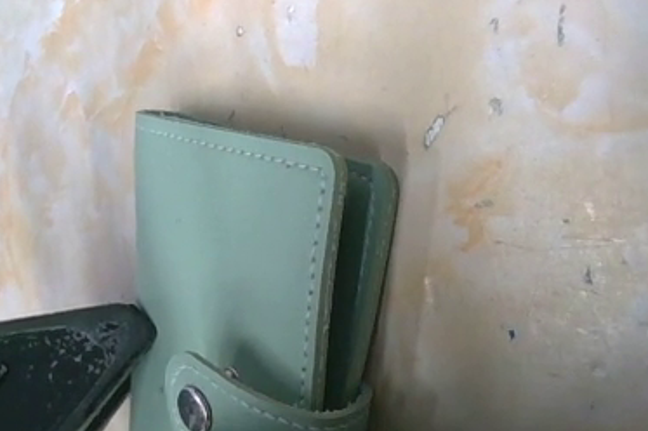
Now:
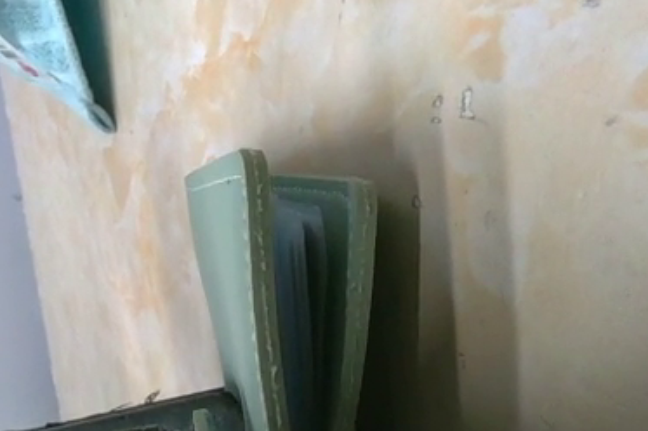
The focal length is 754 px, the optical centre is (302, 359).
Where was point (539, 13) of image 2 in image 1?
out of view
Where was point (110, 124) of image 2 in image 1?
out of view
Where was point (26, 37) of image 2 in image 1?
out of view
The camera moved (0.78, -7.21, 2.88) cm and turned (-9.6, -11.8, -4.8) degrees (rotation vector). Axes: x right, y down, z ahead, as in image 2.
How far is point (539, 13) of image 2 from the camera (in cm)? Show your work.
Match in image 1: out of view, so can't triangulate
Depth by eye ≈ 8.9 cm
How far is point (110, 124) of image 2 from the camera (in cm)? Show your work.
Match in image 1: out of view, so can't triangulate
Depth by eye ≈ 27.7 cm
